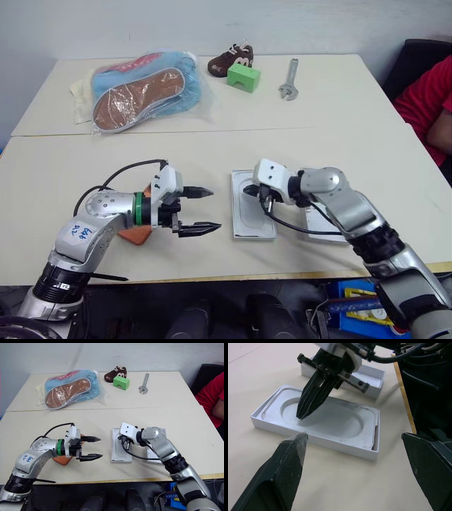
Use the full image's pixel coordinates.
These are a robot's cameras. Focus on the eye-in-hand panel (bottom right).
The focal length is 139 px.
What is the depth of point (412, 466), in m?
0.09
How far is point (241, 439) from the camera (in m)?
0.16
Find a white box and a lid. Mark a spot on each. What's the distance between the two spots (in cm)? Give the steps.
White box: at (316, 443), depth ≈ 17.3 cm
Lid: at (370, 378), depth ≈ 34.2 cm
Difference across the image ≈ 17.6 cm
Depth difference = 34.2 − 17.3 = 16.9 cm
Total distance = √(difference across the image² + depth difference²) = √(17.6² + 16.9²) = 24.4 cm
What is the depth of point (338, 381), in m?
0.19
